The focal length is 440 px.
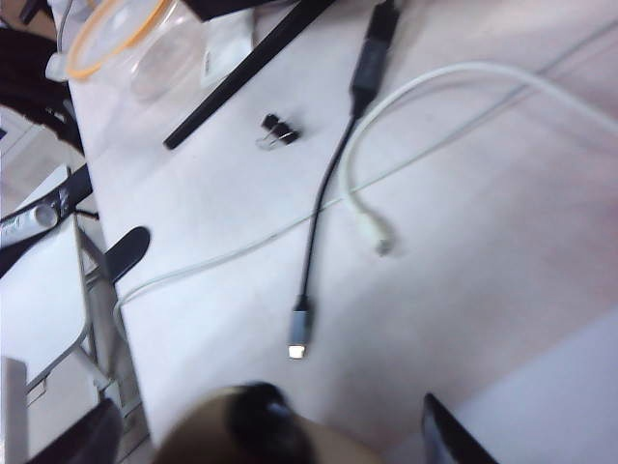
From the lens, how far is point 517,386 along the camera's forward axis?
0.195 meters

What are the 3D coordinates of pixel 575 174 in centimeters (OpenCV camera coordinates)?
(13.2, -2.8, 22.3)

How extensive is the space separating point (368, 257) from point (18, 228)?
1330mm

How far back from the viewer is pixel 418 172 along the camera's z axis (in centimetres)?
27.3

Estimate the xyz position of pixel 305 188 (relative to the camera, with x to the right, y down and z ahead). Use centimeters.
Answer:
(-0.7, -3.1, 31.8)

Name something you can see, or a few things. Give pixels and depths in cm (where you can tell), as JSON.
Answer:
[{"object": "blurred cup", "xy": [203, 440], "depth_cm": 16.2}, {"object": "white cable", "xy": [347, 168]}]

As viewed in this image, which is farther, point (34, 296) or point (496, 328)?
point (34, 296)

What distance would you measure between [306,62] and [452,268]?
0.241m

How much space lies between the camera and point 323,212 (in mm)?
298

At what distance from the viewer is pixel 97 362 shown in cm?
150.2

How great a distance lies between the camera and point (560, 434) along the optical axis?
17.9 centimetres

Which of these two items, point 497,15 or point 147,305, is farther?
point 147,305

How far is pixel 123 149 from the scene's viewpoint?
490 millimetres

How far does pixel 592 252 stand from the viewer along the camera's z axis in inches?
8.01

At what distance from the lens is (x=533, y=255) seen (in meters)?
0.216

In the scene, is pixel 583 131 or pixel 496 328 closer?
pixel 496 328

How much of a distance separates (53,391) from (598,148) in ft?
6.329

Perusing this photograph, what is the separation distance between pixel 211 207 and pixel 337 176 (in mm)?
117
